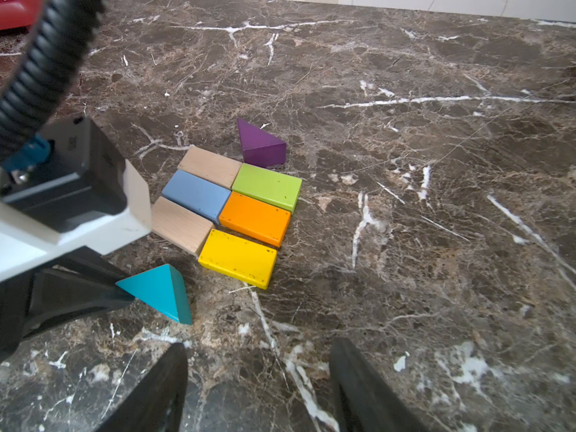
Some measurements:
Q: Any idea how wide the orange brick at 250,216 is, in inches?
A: 1.2 inches
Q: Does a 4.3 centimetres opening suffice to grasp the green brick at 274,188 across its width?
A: Yes
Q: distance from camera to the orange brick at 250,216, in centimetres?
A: 21.1 centimetres
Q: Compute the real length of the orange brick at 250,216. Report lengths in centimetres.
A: 5.8 centimetres
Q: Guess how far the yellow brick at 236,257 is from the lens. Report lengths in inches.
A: 7.7 inches
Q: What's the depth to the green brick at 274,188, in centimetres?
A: 22.2 centimetres
